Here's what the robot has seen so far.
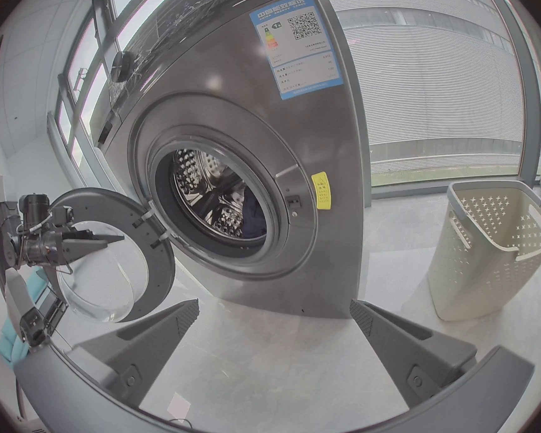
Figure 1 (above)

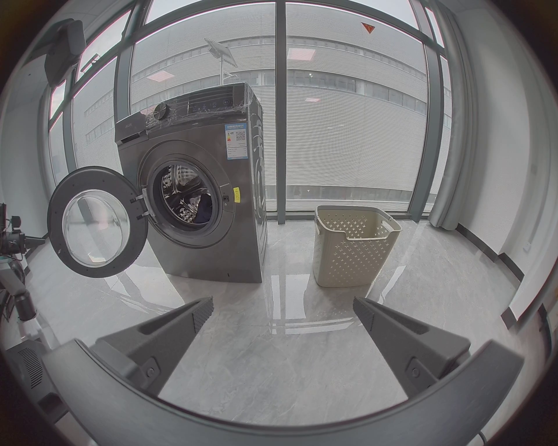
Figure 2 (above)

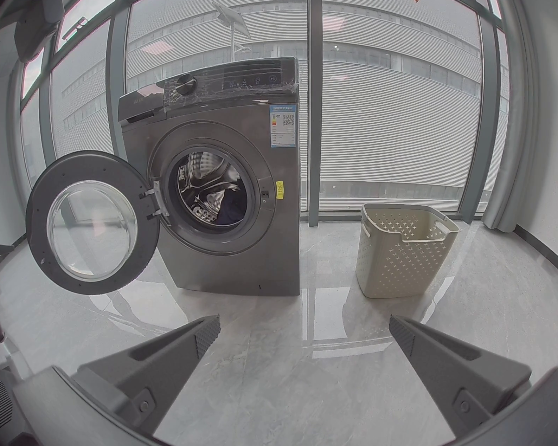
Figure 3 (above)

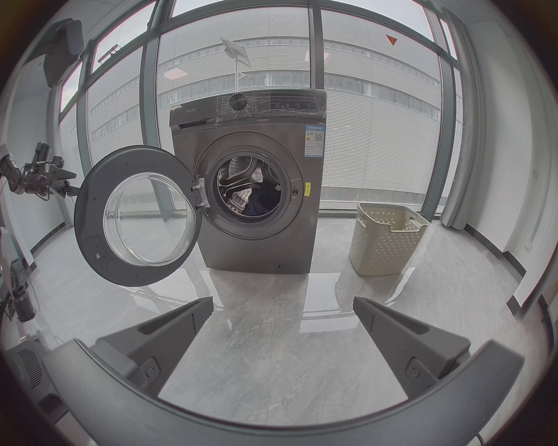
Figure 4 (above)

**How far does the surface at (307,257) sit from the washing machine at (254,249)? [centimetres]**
26.0 centimetres

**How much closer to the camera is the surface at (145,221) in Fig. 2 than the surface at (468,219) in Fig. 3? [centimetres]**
65.1 centimetres

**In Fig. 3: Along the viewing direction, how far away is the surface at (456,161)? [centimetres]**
103.4 centimetres

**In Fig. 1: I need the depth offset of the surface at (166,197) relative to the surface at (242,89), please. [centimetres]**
21.0 centimetres

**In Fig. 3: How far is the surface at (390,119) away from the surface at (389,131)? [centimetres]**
8.9 centimetres

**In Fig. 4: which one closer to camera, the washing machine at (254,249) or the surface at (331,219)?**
the washing machine at (254,249)

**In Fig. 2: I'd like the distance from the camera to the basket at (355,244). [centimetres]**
56.3 centimetres

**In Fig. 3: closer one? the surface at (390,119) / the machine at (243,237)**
the machine at (243,237)

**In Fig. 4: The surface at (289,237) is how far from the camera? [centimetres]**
67.0 centimetres

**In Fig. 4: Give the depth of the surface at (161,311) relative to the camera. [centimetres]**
54.2 centimetres

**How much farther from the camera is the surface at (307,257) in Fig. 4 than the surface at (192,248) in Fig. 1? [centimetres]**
25.7 centimetres

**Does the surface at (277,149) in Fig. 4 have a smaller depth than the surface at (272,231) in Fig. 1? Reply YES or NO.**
NO

